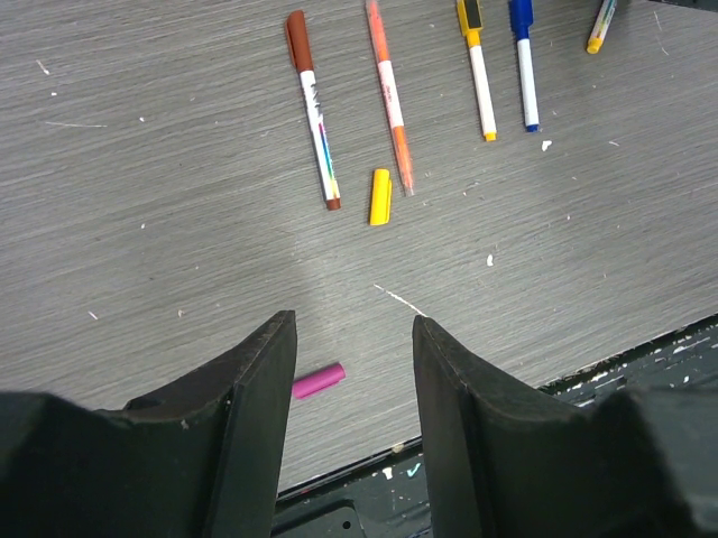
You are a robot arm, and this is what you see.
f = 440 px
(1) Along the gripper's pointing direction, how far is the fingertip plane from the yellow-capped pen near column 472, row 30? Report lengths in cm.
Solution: ~27.2 centimetres
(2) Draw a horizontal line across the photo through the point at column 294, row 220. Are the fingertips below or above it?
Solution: below
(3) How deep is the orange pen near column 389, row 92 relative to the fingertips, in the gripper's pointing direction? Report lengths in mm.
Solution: ~225 millimetres
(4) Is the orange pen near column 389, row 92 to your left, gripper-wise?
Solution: no
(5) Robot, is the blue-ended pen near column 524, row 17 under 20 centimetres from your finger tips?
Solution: no
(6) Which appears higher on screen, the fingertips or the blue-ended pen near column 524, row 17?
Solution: the blue-ended pen near column 524, row 17
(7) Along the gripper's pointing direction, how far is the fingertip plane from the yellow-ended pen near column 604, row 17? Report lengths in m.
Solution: ~0.313 metres
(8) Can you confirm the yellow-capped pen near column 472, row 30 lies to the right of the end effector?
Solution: yes
